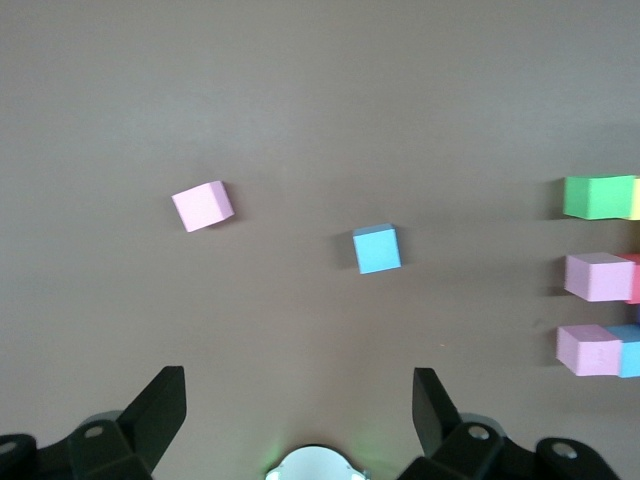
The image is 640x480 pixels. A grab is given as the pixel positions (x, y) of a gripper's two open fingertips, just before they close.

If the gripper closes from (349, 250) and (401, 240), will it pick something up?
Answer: Yes

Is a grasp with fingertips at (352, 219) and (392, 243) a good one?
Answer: No

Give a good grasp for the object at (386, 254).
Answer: [[350, 252], [401, 241]]

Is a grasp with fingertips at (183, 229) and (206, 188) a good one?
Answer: No

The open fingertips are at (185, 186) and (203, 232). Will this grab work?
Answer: Yes

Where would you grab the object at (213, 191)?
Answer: [[194, 183], [214, 227]]

